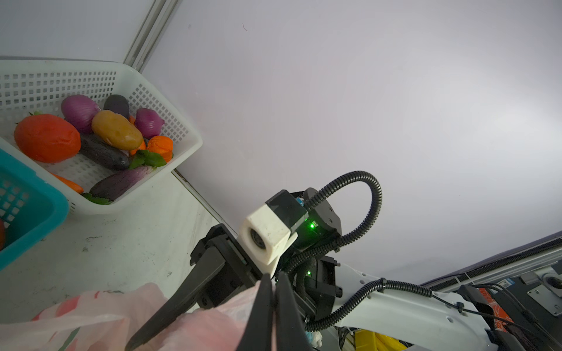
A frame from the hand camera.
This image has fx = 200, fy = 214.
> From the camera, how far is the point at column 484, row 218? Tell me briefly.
Somewhere near 50.1 cm.
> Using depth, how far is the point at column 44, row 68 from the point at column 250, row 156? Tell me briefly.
Close to 42.2 cm.
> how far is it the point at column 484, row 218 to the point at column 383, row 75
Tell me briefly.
I get 43.2 cm.
